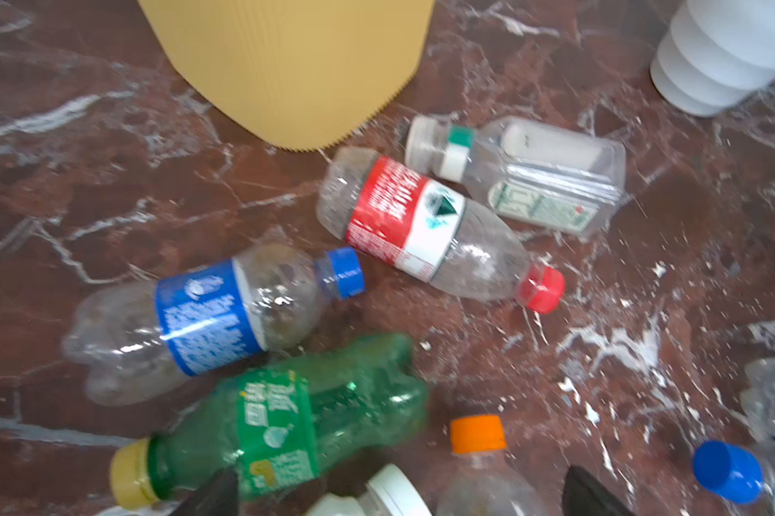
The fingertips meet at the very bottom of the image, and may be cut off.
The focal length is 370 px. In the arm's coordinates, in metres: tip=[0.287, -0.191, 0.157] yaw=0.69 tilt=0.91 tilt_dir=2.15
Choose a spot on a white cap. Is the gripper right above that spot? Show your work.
White cap: pixel (392, 485)
Spot straight below the gripper: (362, 477)
Offset right in the image ≈ 0.014 m
Offset up in the image ≈ -0.004 m
Image right, in the arm's axes = (cos(yaw), sin(yaw)) = (cos(0.69), sin(0.69)) = (0.771, 0.637)
Image up, in the arm's axes = (-sin(yaw), cos(yaw)) = (-0.637, 0.771)
Move = offset right × image right + offset up × image up = 0.014 × (0.771, 0.637) + (-0.004) × (-0.637, 0.771) = (0.013, 0.006) m
Goal = tip + move = (0.287, -0.191) + (0.013, 0.006) = (0.300, -0.185) m
Distance to move = √(0.013² + 0.006²) = 0.014 m
Lined up (within 0.02 m)? 0.014 < 0.02, so yes
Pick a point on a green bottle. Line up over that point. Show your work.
Green bottle: pixel (287, 418)
Spot straight below the gripper: (362, 477)
Offset right in the image ≈ -0.041 m
Offset up in the image ≈ 0.026 m
Image right, in the arm's axes = (cos(yaw), sin(yaw)) = (cos(0.69), sin(0.69)) = (0.771, 0.637)
Image up, in the arm's axes = (-sin(yaw), cos(yaw)) = (-0.637, 0.771)
Move = offset right × image right + offset up × image up = -0.041 × (0.771, 0.637) + 0.026 × (-0.637, 0.771) = (-0.048, -0.006) m
Goal = tip + move = (0.287, -0.191) + (-0.048, -0.006) = (0.239, -0.197) m
Distance to move = √((-0.048)² + (-0.006)²) = 0.048 m
Lined up already (within 0.02 m)? 0.048 ≥ 0.02, so no
